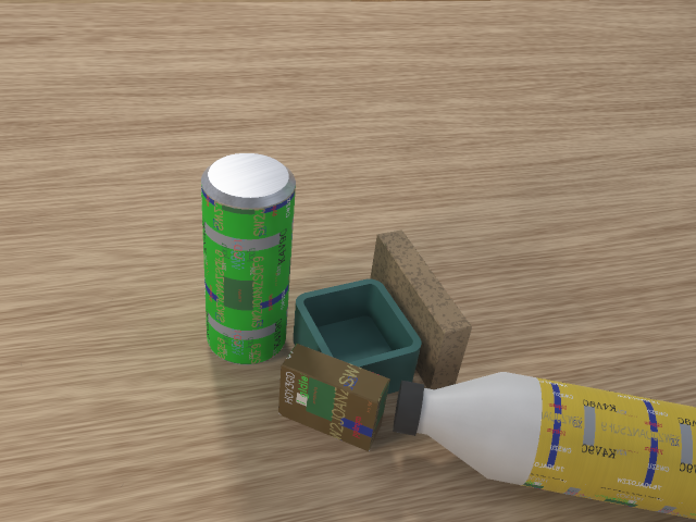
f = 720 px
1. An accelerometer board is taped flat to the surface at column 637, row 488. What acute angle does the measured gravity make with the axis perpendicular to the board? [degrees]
79
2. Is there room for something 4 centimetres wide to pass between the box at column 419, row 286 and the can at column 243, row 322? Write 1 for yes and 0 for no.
1
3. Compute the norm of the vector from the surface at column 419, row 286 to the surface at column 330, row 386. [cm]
10
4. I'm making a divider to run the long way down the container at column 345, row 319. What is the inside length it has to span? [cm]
6
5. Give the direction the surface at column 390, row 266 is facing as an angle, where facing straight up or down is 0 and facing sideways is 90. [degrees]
89
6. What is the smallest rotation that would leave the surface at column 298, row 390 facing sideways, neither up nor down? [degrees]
0
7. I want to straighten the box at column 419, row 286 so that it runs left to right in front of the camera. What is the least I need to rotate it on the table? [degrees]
68
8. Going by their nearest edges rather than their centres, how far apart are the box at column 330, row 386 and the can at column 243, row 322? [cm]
3
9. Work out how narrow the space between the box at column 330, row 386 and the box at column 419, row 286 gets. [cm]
5
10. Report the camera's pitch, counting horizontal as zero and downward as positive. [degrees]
40
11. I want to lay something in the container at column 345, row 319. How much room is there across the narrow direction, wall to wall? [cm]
5
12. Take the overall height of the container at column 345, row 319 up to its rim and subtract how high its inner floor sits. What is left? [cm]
3
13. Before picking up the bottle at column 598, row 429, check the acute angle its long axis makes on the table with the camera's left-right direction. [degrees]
9
